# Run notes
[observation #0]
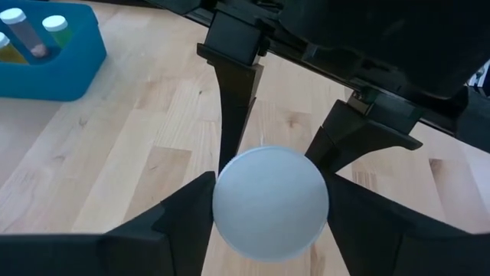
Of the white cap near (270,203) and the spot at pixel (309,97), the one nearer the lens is the white cap near (270,203).
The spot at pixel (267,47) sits 12 cm from the camera.
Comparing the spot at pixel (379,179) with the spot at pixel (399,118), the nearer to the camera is the spot at pixel (399,118).
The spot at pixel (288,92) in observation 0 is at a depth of 35 cm.
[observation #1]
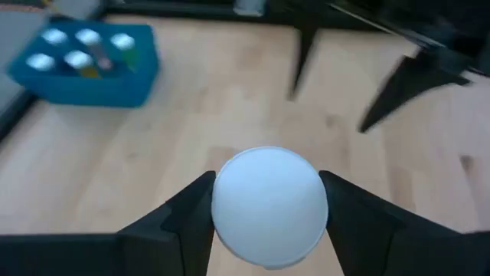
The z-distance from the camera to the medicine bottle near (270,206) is 9 cm.
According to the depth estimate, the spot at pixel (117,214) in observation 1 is 29 cm from the camera.
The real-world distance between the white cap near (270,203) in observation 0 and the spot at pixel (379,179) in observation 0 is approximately 23 cm.
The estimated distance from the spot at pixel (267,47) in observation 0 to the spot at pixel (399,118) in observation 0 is 7 cm.
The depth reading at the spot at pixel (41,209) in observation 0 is 25 cm.
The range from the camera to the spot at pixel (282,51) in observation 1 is 44 cm.
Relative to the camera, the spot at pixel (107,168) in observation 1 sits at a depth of 33 cm.
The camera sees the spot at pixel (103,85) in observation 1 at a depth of 34 cm.
